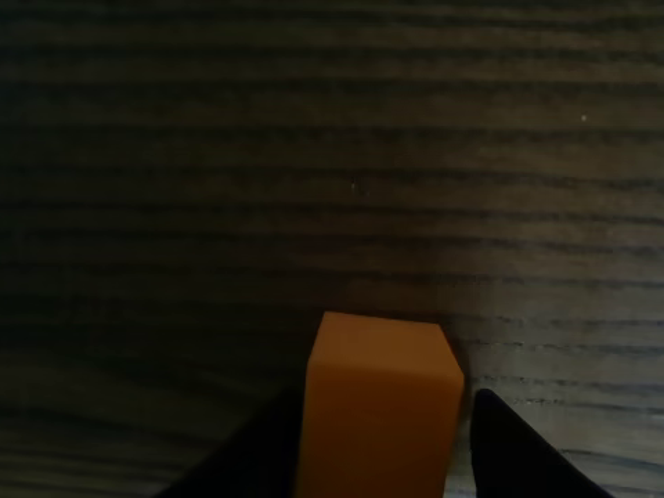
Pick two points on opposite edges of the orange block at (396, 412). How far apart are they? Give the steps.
Real span ~ 2.6 cm
Edge pixels: (304, 403), (457, 418)
Apparent span = sqrt((457 - 304)**2 + (418 - 403)**2) = 154 px
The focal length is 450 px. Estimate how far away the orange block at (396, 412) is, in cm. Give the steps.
Depth = focal length * real span / apparent span = 450 * 2.6 / 154 = 7.6 cm
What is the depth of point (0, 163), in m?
0.096
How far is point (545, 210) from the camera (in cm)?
10.1
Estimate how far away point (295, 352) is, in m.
0.102
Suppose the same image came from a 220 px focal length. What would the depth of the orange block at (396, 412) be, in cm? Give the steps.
Depth = focal length * real span / apparent span = 220 * 2.6 / 154 = 3.7 cm
